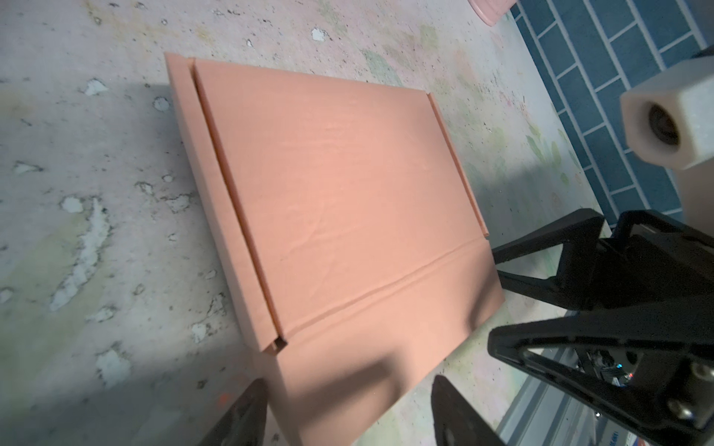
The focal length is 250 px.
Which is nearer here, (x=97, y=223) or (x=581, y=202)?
(x=97, y=223)

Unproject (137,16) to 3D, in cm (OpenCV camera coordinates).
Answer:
(-10.7, -10.9, 12.8)

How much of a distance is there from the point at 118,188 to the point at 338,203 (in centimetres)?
9.3

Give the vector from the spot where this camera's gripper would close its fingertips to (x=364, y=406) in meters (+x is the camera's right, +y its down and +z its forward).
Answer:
(0.007, 0.006, 0.000)

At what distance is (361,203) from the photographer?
11.8 centimetres

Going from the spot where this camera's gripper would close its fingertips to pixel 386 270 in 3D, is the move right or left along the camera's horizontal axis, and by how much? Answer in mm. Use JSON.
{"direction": "right", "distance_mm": 19}

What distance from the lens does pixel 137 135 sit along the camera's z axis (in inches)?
4.50

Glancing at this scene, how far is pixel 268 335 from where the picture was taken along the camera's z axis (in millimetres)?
81

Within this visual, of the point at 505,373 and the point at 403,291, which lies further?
the point at 505,373

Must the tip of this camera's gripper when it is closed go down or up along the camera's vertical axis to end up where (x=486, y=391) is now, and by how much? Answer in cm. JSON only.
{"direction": "down", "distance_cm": 5.4}

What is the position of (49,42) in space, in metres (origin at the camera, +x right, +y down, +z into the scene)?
(-0.126, -0.081, 0.107)

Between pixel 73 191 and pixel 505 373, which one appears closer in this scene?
pixel 73 191

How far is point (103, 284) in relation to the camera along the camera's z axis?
96mm

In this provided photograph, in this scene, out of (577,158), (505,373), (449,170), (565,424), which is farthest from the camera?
(577,158)

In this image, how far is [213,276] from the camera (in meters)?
0.115

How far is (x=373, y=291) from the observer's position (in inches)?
4.24

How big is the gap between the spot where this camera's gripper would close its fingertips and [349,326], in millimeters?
21

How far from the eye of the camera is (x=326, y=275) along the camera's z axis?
0.097m

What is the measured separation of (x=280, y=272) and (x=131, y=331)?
2.52 inches

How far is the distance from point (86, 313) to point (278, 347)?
74 mm

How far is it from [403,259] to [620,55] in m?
0.678

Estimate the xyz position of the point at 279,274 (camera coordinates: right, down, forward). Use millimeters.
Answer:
(-24, 10, 88)

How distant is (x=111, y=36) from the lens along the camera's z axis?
120 mm

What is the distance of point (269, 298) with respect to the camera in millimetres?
85

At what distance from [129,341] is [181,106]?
0.275 feet

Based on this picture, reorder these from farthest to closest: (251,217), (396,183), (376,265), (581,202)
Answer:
(581,202)
(396,183)
(376,265)
(251,217)
